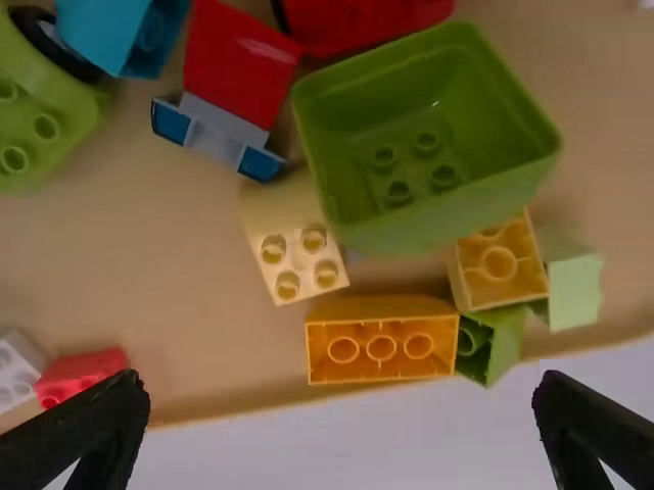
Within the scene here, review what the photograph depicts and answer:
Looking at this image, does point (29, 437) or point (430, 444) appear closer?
point (29, 437)

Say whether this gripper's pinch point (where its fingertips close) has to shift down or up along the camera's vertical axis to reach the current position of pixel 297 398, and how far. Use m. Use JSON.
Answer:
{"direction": "down", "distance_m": 0.040}

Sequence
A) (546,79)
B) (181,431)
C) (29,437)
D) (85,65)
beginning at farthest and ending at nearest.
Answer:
1. (181,431)
2. (546,79)
3. (85,65)
4. (29,437)

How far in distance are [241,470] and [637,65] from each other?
0.897ft

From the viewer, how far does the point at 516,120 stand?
0.120 meters

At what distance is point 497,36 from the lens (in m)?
0.149

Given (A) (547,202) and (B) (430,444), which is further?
(B) (430,444)

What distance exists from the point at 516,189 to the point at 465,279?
0.171 feet

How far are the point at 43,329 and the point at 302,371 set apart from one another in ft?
0.406

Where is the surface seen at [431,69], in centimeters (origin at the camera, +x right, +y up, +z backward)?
(3.4, 6.4, -14.1)

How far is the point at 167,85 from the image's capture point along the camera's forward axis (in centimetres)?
14.9

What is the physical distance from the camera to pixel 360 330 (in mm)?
170

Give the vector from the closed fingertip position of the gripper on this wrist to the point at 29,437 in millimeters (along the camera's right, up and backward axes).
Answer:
(-49, 5, 32)

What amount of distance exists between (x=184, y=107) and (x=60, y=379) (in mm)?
132

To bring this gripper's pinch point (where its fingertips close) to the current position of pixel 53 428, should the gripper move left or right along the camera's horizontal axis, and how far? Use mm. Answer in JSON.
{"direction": "left", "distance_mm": 47}

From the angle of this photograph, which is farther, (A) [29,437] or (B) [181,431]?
(B) [181,431]

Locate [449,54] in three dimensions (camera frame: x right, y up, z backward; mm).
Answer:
(39, 67, -137)

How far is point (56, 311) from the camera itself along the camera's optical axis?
0.182m

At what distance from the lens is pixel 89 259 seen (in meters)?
0.174

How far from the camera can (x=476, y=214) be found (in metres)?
0.118

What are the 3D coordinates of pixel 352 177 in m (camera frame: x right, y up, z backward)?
(0.006, 0.025, -0.138)

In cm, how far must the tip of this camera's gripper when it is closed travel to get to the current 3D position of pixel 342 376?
8.3

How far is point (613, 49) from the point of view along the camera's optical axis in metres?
0.153

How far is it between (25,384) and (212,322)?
9.1cm

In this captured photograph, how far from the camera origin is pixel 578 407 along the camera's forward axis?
79 mm

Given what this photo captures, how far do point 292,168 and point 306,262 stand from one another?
39 mm

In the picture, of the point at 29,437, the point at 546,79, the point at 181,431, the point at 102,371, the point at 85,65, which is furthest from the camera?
the point at 181,431
